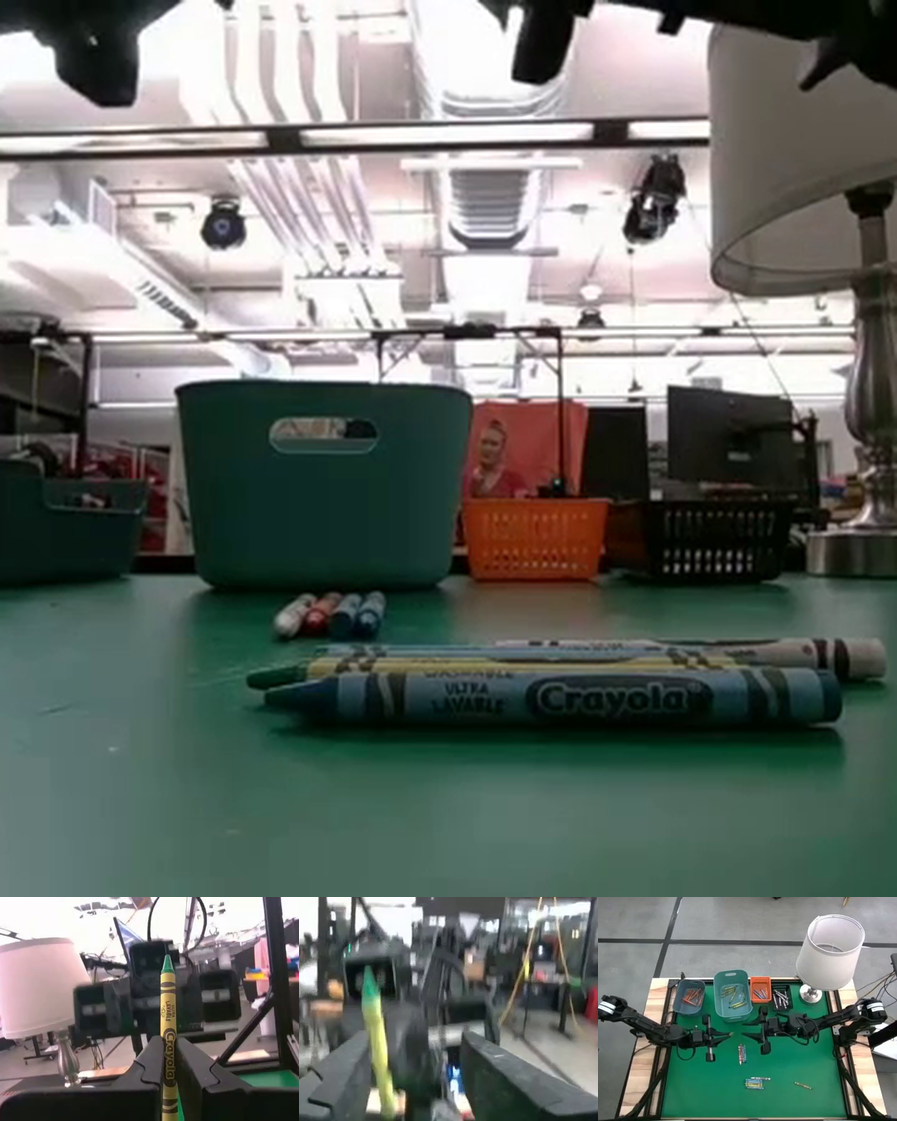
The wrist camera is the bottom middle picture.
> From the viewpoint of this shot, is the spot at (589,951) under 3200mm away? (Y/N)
N
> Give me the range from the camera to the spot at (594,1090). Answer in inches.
The camera sees the spot at (594,1090) at a depth of 110.0in.
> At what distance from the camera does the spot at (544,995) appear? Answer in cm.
Looking through the camera, the spot at (544,995) is about 465.0cm away.
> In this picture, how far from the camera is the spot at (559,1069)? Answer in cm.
The spot at (559,1069) is at a depth of 319.6cm.
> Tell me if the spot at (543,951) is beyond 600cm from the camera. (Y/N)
N
